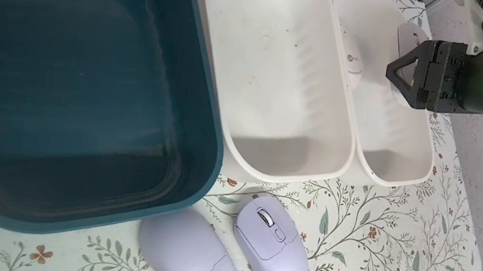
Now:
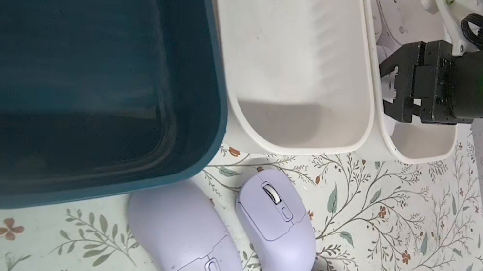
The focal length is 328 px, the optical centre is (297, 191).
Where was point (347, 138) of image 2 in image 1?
[332, 165]
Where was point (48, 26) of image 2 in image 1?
[75, 84]
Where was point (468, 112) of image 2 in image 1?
moved
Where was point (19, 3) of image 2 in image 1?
[52, 68]
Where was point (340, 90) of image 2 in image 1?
[326, 123]
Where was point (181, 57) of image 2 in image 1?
[184, 104]
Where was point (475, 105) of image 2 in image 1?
moved
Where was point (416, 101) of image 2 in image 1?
moved
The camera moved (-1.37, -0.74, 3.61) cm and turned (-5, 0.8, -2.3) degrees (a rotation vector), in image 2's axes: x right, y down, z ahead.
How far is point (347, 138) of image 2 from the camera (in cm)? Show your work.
In image 1: (332, 165)
Lens distortion: small
Without the rotation = (332, 165) rotated by (5, -0.8, 2.3) degrees = (329, 137)
Shift in x = 329 - 347 = -18 px
Pixels from centre = 329 - 297 = 32 px
Depth = (focal length × move right - pixels from centre × move ahead) / shift = (328 × (-1.37) - 32 × 3.61) / (-18) = (-449.36 - 115.52) / (-18) = -564.88 / (-18) = 31.4 cm
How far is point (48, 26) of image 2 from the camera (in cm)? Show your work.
In image 1: (75, 84)
Lens distortion: small, but non-square pixels can throw off triangulation
Depth ≈ 22.0 cm
